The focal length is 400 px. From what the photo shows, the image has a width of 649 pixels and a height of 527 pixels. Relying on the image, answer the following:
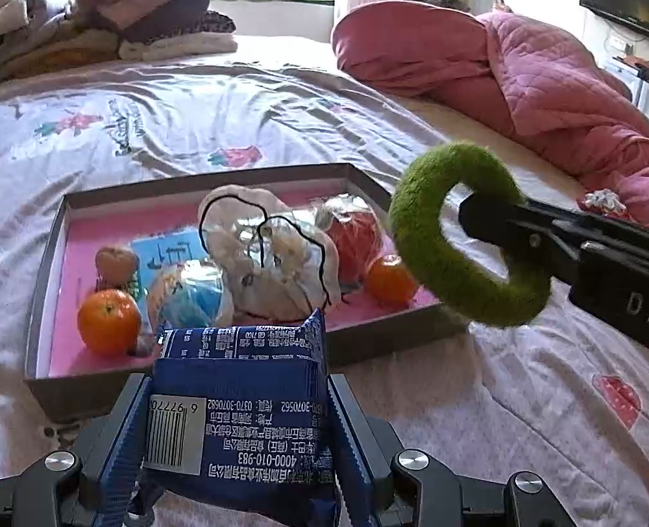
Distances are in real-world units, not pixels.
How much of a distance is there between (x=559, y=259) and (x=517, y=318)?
0.03 metres

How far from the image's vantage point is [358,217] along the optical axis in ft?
0.98

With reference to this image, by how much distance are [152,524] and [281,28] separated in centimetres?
312.1

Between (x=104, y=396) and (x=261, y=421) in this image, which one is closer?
(x=261, y=421)

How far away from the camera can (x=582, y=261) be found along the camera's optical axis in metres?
0.10

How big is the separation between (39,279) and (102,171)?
0.767ft

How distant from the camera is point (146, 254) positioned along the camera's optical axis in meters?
0.31

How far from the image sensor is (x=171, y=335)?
4.40 inches

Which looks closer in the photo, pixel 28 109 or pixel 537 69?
pixel 28 109

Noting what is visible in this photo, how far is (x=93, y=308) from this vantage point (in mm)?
206

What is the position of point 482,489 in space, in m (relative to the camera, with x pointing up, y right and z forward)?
(-0.049, 0.038, 0.075)

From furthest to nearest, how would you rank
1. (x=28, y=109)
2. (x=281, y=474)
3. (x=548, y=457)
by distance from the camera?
(x=28, y=109) → (x=548, y=457) → (x=281, y=474)

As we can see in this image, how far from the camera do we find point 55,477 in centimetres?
5.7

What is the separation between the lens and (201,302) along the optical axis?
0.20 m

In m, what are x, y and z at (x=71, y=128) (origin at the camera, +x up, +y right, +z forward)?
(0.214, -0.373, 0.497)

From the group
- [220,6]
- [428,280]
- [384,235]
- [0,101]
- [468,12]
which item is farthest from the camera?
[468,12]

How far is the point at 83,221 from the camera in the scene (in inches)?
12.90

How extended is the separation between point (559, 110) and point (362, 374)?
0.69 metres

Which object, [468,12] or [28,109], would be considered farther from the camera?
[468,12]

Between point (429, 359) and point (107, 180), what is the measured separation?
0.38 meters

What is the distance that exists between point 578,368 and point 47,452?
371 mm

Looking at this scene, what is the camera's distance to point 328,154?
1.700ft

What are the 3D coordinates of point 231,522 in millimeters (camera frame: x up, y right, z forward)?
(-120, -38, 154)
